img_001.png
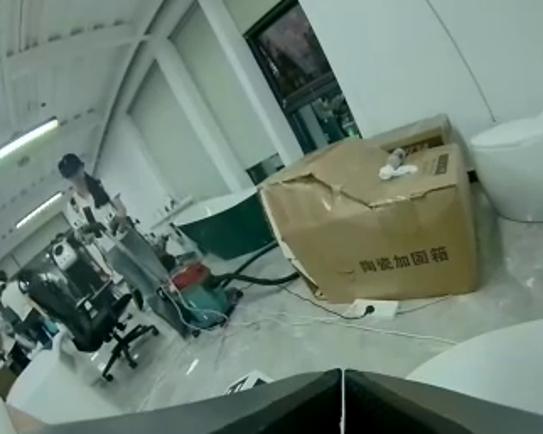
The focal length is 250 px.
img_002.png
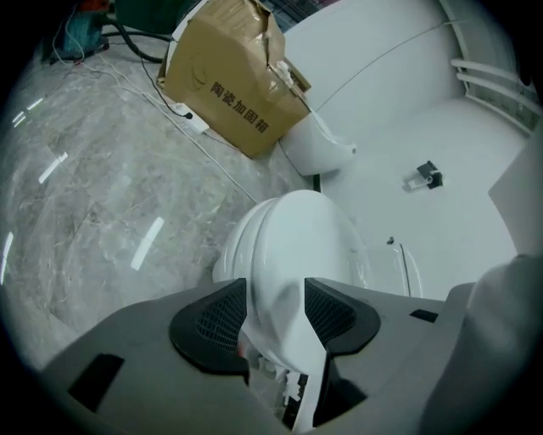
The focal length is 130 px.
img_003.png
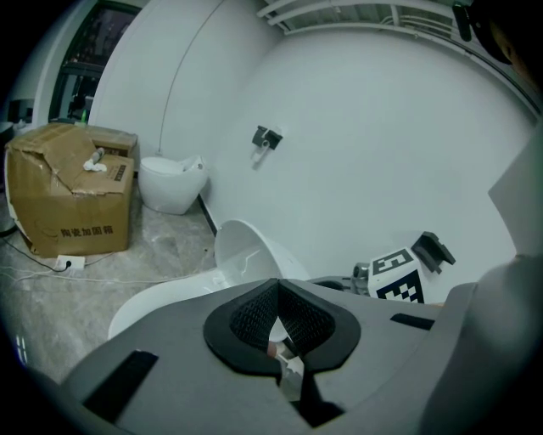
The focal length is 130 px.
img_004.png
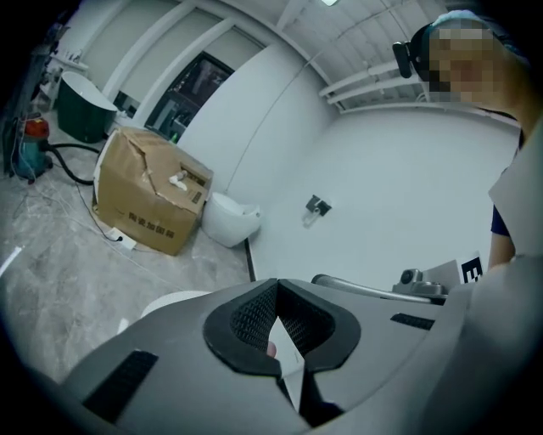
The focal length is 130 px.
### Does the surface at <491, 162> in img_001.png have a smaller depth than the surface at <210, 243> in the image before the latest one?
yes

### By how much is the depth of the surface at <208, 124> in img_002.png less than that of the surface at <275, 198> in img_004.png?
1.291 m

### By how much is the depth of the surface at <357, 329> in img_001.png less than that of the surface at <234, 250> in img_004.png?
0.566 m

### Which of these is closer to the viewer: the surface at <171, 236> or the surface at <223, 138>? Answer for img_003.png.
the surface at <171, 236>

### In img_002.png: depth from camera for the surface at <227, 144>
0.676 m

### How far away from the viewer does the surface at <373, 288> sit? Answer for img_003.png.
0.103 m

